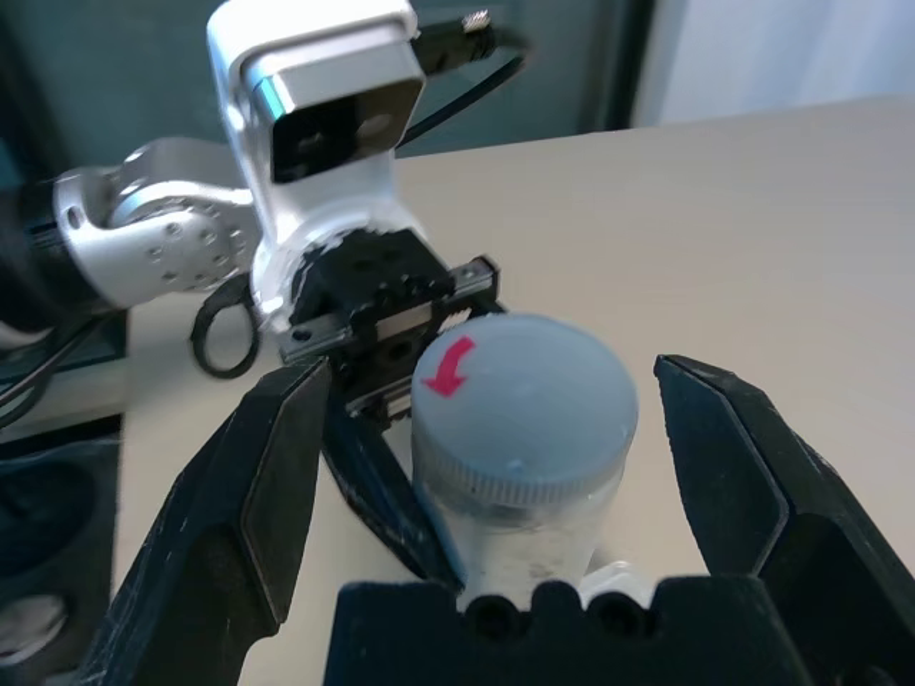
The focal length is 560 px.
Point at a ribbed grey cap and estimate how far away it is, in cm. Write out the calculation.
Pixel: (525, 406)
Edges: (413, 410), (636, 410)
Apparent size = 636 - 413 = 223 px
Real size ≈ 5.5 cm
Distance from the camera = focal length × real size / apparent size = 560 × 5.5 / 223 = 13.8 cm
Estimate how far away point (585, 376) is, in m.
0.143
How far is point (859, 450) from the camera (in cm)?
39.5
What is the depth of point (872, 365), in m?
0.467
